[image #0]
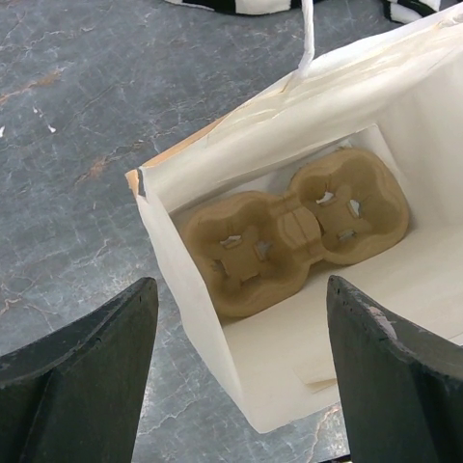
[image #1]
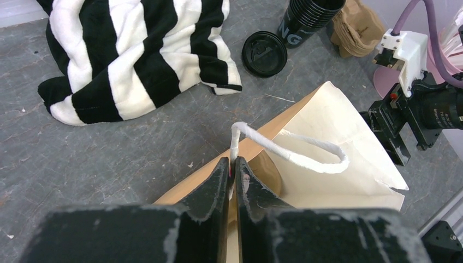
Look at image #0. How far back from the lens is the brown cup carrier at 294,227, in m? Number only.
0.379
